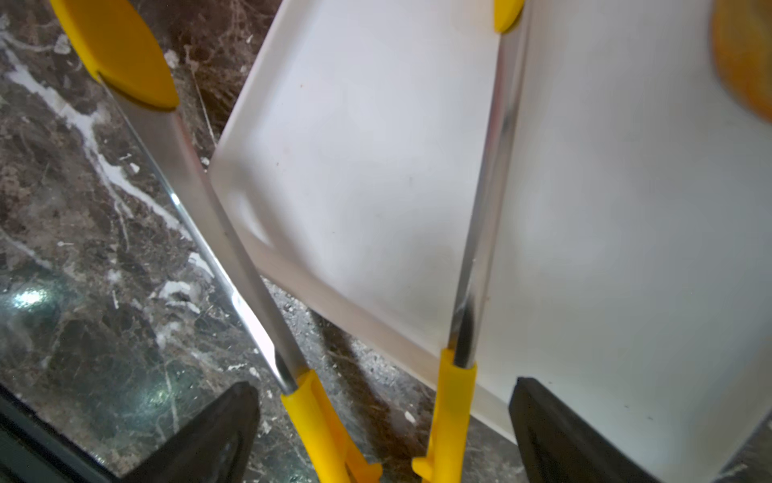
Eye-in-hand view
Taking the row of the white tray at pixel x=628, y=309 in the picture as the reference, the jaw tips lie below it.
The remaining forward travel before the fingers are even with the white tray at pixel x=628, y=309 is 41 mm.
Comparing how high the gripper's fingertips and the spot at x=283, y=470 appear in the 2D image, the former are higher.
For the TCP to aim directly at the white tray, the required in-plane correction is 117 mm right and 2 mm up.
